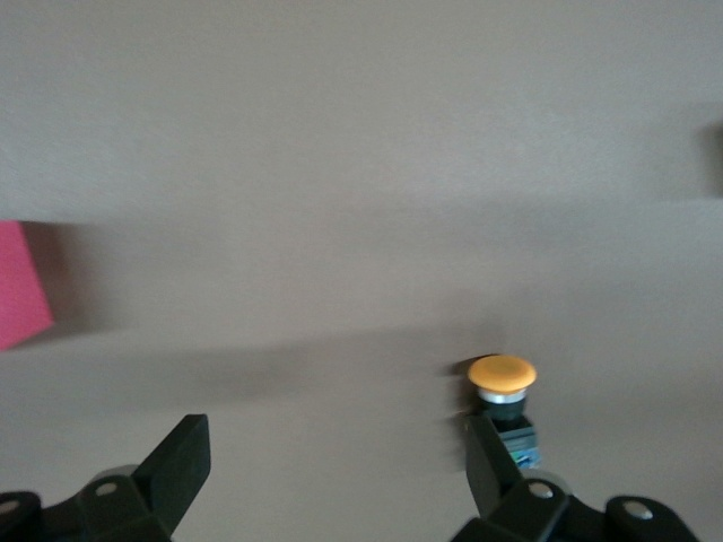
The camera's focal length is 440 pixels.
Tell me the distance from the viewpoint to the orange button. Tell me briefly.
Its depth is about 10.4 inches.
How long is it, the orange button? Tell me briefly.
It's 1.6 inches long.
